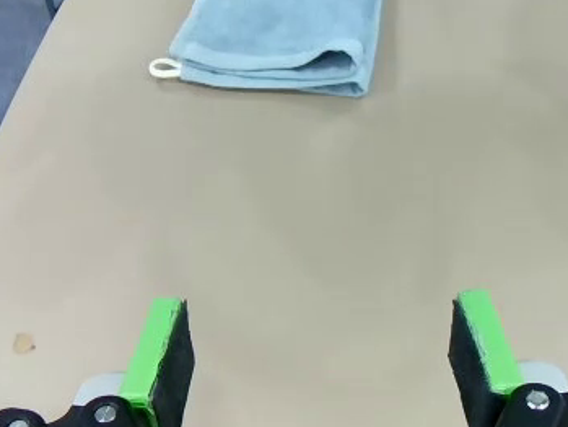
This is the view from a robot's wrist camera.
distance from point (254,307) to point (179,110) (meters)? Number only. 0.184
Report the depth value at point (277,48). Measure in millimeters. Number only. 510
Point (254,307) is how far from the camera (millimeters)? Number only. 413
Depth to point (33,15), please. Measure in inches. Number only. 71.2
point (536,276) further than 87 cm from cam no
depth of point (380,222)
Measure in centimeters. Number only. 43.3
